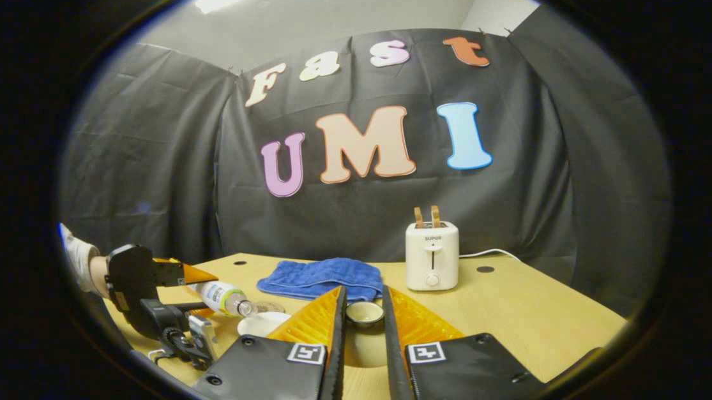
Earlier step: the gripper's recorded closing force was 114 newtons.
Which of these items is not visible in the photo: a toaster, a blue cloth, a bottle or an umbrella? Umbrella.
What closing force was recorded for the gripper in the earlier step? 114 newtons.
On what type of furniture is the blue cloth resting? Table.
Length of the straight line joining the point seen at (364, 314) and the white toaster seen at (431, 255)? A straight line from the point seen at (364, 314) to the white toaster seen at (431, 255) would be 32.7 centimeters long.
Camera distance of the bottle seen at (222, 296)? Relative to the camera, the bottle seen at (222, 296) sits at a depth of 19.2 centimeters.
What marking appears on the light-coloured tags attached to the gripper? Each tag bears a black and white square marker pattern.
